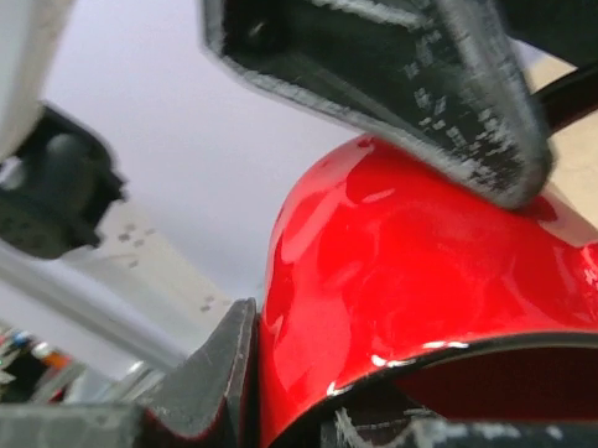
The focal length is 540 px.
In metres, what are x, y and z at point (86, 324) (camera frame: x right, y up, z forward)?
(-0.347, -0.165, 0.860)

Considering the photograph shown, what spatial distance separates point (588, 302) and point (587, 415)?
58 mm

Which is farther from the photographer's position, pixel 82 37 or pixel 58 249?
pixel 82 37

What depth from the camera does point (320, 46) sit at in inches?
4.65

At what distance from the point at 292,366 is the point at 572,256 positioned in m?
0.050

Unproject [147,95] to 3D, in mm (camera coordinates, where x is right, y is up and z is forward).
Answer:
(-198, 167, 705)

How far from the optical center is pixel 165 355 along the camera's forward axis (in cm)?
91.5

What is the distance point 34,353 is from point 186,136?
1.090 metres

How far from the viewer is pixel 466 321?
0.252 feet

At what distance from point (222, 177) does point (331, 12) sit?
68.0cm

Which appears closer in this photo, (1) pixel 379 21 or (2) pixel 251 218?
(1) pixel 379 21

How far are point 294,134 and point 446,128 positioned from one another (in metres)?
0.674

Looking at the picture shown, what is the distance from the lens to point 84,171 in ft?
1.305

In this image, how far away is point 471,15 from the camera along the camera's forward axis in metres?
0.089

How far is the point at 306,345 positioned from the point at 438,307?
2.3cm

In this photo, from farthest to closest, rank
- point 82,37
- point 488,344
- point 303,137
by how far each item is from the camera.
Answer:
point 303,137, point 82,37, point 488,344

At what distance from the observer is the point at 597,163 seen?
512mm

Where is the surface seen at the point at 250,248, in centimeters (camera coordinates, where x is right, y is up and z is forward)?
(-7.7, -3.9, 85.0)

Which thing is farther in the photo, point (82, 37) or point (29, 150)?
point (82, 37)

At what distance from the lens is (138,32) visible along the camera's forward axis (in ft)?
2.185

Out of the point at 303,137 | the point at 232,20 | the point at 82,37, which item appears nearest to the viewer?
the point at 232,20

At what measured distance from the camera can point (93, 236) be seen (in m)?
0.400

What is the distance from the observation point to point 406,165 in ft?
0.377
